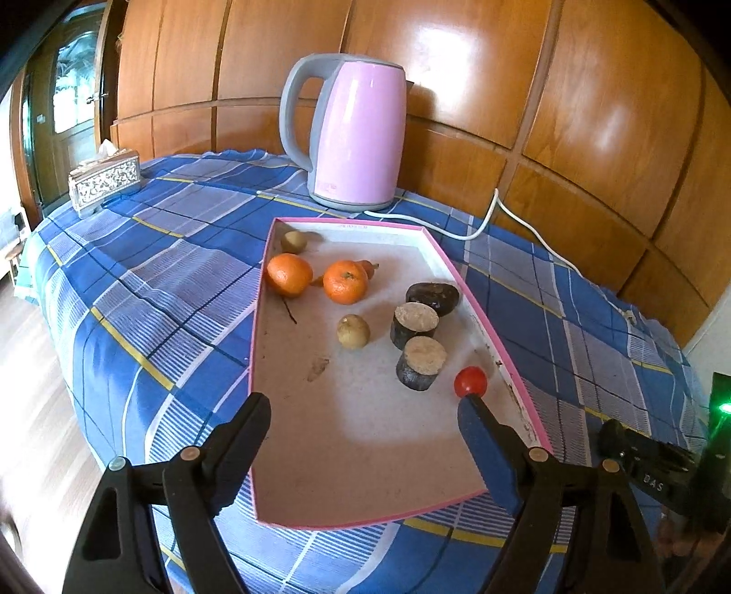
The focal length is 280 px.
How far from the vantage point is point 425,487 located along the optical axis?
148 mm

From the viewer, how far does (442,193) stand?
510mm

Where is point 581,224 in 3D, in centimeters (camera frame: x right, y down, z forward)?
(44.4, -19.0, 41.8)

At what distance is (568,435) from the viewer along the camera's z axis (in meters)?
0.191

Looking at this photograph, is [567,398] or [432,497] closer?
[432,497]

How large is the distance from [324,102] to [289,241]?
21.9 cm

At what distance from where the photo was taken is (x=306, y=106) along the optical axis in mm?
481

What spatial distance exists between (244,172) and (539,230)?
0.620m

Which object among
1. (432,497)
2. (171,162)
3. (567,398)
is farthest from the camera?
(171,162)

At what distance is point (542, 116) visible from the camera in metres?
0.330

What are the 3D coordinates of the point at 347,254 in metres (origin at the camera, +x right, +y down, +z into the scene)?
(-0.017, -0.071, 0.308)

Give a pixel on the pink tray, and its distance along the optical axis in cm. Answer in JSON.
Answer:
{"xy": [475, 320], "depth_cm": 23.8}

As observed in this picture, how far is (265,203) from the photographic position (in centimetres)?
38.8

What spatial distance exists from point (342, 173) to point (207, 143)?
0.581 metres

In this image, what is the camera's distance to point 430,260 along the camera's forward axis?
0.318m

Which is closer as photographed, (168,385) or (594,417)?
(168,385)

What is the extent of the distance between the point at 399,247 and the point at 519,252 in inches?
9.89

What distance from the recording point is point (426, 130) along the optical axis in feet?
1.449
